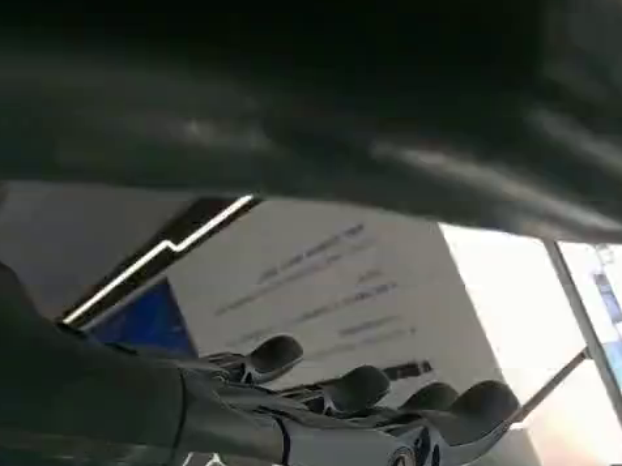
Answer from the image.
(1) So how far away from us is the surface at [529, 302] in this picture, in metres? Tell me briefly.
Solution: 3.10 metres from the camera.
(2) What's the depth to the surface at [326, 359], in metres? Tell me briefly.
Solution: Approximately 3.52 metres.
(3) What's the range from the camera to the surface at [376, 287], in metres? Tell me briefly.
Solution: 3.20 metres or so.
(4) Give me the depth of the surface at [241, 263]. Report lengths in metres. Tell me briefly.
Solution: Depth: 3.99 metres.
(5) Length of the straight line joining the surface at [326, 359] and the surface at [298, 281], in metres? Tell me briefly.
Solution: 0.52 metres
